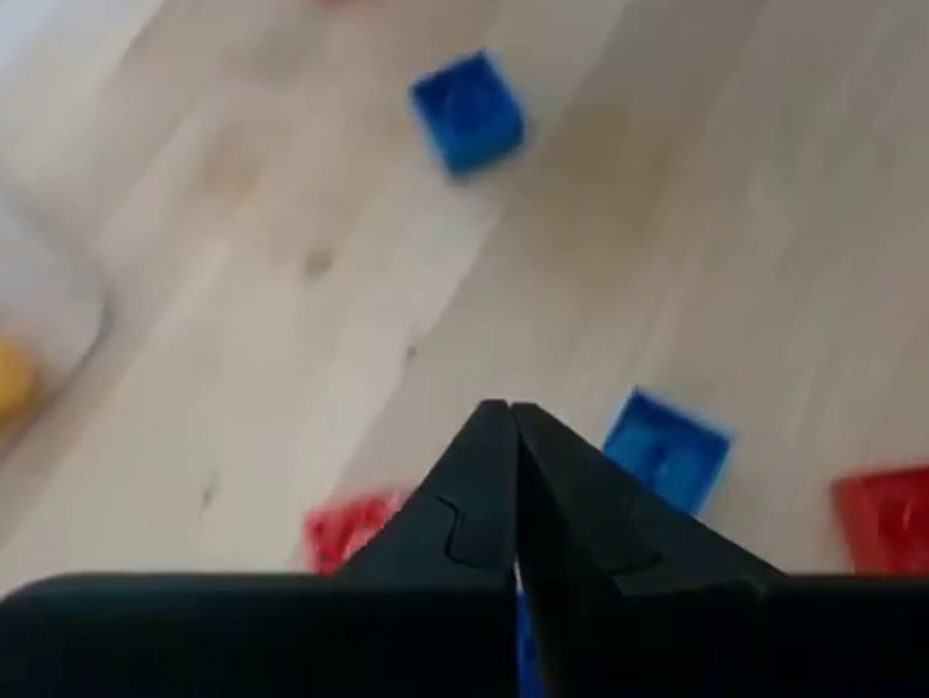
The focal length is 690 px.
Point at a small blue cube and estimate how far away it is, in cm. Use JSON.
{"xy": [461, 96], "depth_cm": 24.7}
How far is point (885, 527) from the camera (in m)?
0.187
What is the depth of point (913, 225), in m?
0.231
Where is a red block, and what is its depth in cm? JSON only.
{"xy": [917, 520], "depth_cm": 18.7}
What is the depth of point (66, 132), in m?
0.292
